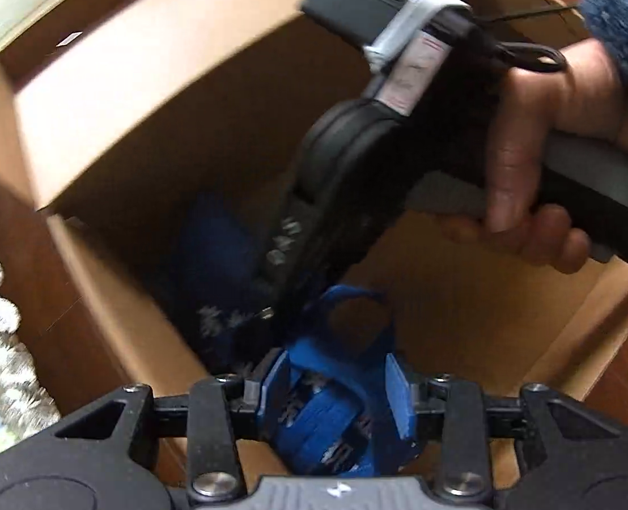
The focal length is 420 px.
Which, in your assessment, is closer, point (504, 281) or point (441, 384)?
point (441, 384)

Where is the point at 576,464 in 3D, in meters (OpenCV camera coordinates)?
(0.045, 0.037, 0.056)

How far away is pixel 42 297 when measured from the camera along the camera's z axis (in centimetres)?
51.6

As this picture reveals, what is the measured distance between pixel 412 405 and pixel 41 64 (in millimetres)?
350

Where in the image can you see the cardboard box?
(126,130)

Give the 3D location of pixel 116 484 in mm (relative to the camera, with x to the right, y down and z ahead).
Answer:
(-34, 38, 57)

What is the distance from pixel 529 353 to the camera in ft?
0.77

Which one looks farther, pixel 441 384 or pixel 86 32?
pixel 86 32

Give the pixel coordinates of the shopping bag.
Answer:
(335, 419)

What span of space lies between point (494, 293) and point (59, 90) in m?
0.32

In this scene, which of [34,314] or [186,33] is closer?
[186,33]

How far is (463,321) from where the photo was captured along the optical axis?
9.68 inches

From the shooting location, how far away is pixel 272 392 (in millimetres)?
110

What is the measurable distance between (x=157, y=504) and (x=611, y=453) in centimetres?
7.9

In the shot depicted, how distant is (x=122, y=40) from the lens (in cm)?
23.6

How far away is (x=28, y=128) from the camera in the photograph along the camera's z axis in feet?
0.72

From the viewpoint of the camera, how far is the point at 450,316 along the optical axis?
0.813 feet

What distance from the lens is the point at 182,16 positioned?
0.23m

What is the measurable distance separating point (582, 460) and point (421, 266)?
0.21 m
